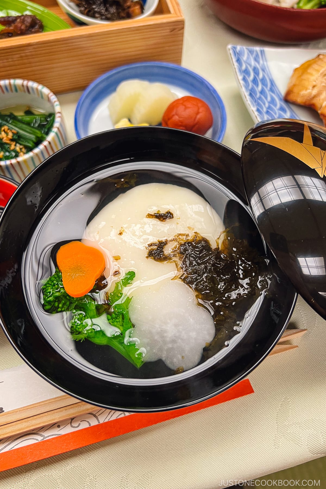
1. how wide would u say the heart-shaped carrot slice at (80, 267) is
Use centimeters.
about 2.0 cm
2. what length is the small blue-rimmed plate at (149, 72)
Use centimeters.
about 8.5 cm
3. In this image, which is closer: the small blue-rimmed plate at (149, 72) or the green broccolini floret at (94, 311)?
the green broccolini floret
